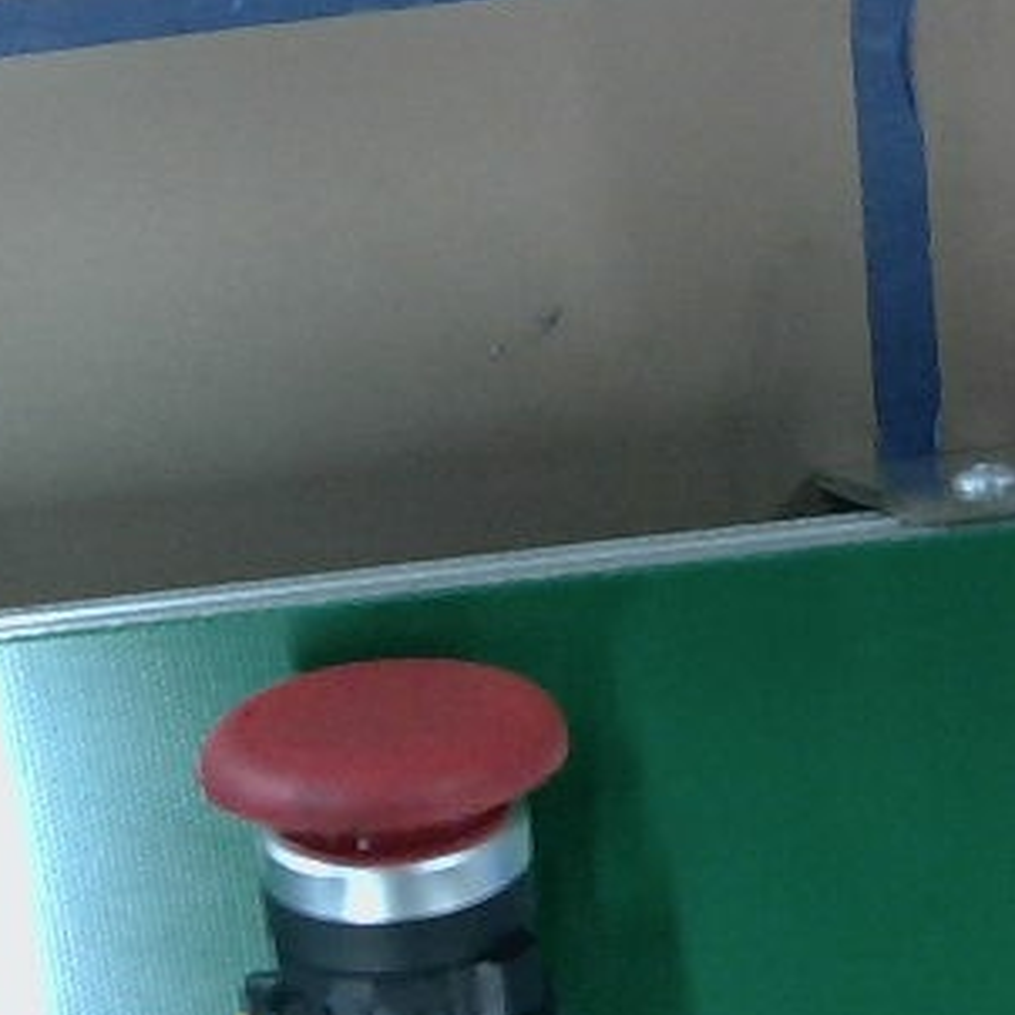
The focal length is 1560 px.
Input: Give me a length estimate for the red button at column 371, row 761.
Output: About 39 mm.
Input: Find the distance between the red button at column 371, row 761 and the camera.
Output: 164 mm, roughly.
